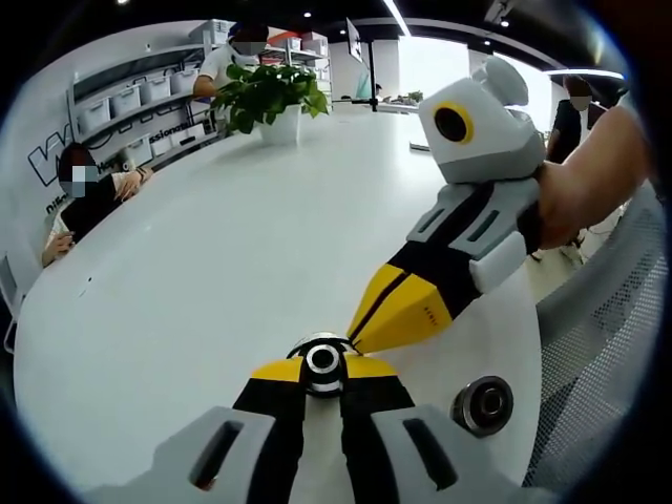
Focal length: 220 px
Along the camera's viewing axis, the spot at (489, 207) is 10 cm out.
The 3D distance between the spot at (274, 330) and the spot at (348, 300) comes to 7 cm.
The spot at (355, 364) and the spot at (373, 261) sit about 13 cm from each other.
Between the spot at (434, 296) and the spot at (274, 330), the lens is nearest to the spot at (434, 296).
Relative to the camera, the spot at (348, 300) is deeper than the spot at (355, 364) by 9 cm.
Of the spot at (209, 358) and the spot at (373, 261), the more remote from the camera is the spot at (373, 261).
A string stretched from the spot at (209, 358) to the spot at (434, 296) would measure 17 cm.
